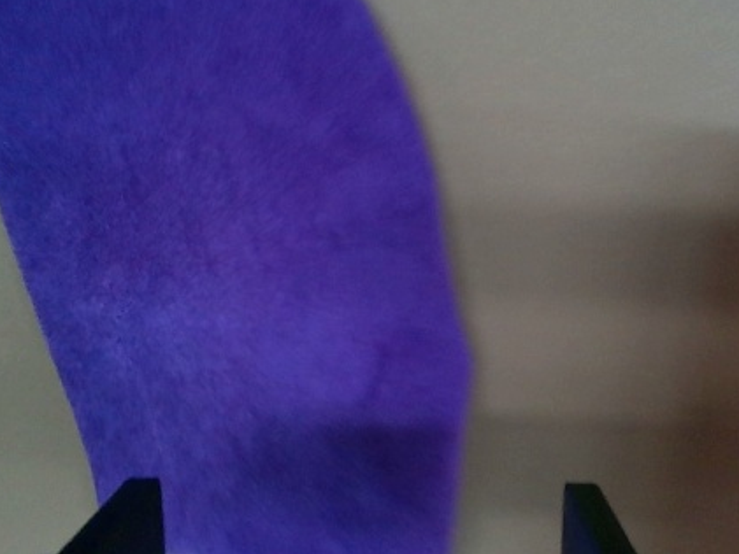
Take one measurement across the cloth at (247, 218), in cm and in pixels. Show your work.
Real span ≈ 13.7 cm
Opposite edges: (31, 293), (427, 157)
Span in the image = √((427 − 31)² + (293 − 157)²) = 419 px
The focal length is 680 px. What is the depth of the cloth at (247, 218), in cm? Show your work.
Depth = focal length × real span / span in the image = 680 × 13.7 / 419 = 22.2 cm
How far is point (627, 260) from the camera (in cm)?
22.0
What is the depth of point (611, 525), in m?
0.128
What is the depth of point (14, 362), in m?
0.231
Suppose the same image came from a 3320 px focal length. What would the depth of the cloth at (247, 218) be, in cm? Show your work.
Depth = focal length × real span / span in the image = 3320 × 13.7 / 419 = 108.6 cm
